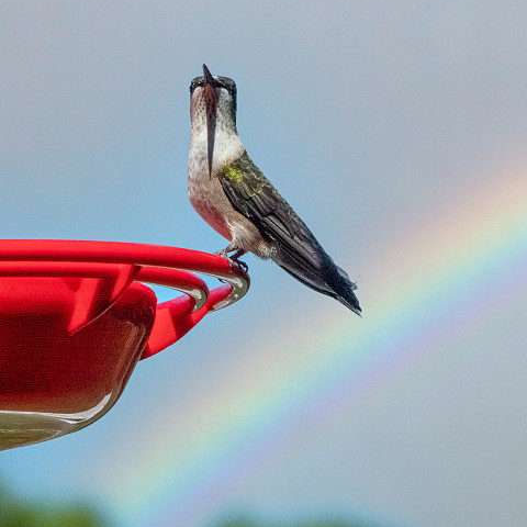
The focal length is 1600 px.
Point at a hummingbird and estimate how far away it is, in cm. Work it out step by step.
Position in the image: (250, 197)
Endpoints: (189, 85), (356, 313)
Apparent size = sqrt((356 - 189)^2 + (313 - 85)^2) = 283 px
Physical size: about 7.0 cm
Distance = focal length * physical size / apparent size = 1600 * 7.0 / 283 = 39.6 cm
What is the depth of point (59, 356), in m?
0.34
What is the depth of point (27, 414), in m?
0.34
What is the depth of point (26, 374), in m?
0.33
